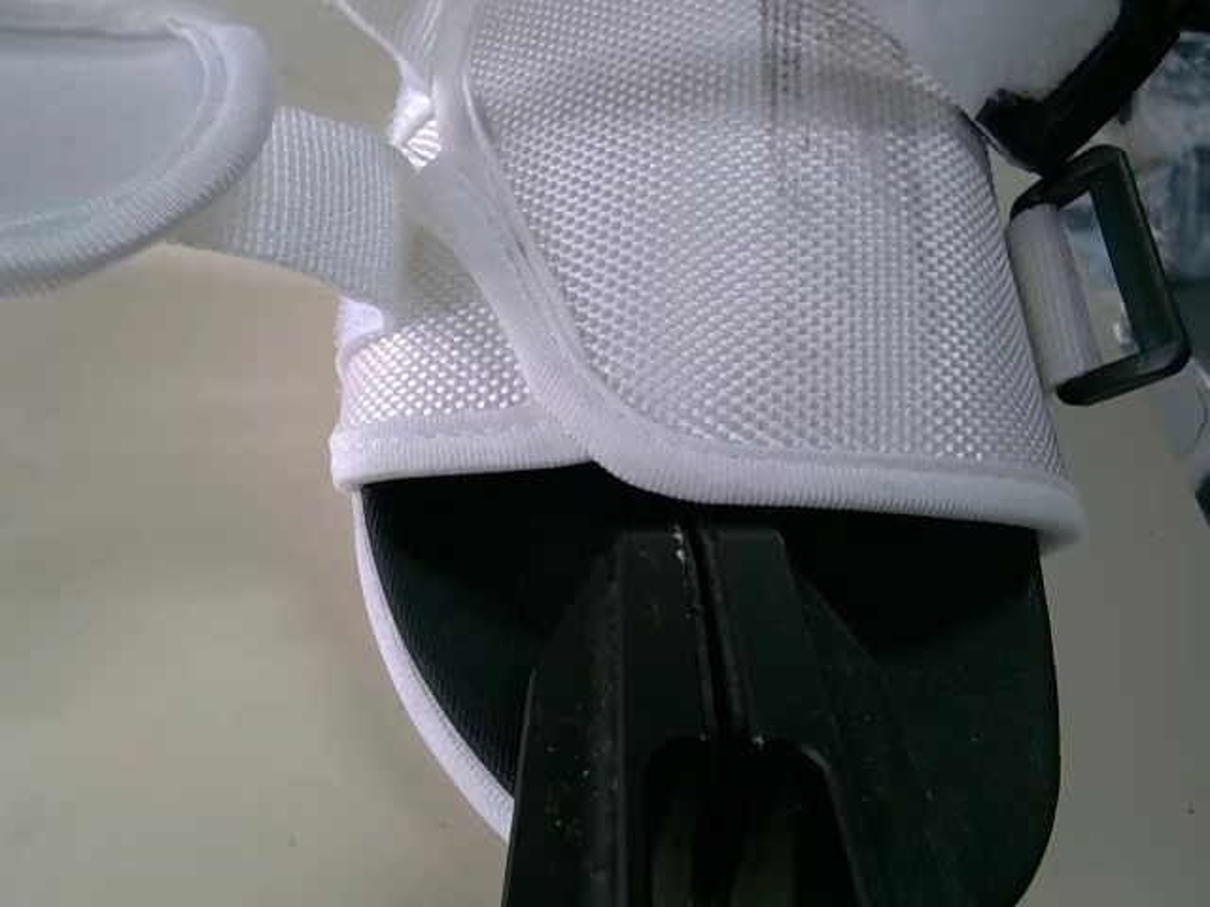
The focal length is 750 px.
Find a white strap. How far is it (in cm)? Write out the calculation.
Position in the image: (1048, 284)
Edges: (1030, 210), (1072, 377)
Size in the image = sqrt((1072 - 1030)^2 + (377 - 210)^2) = 172 px
Actual size ≈ 2.7 cm
Distance from the camera = focal length * actual size / size in the image = 750 * 2.7 / 172 = 11.8 cm
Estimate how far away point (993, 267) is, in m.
0.105
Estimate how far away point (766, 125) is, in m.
0.104
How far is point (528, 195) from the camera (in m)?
0.099
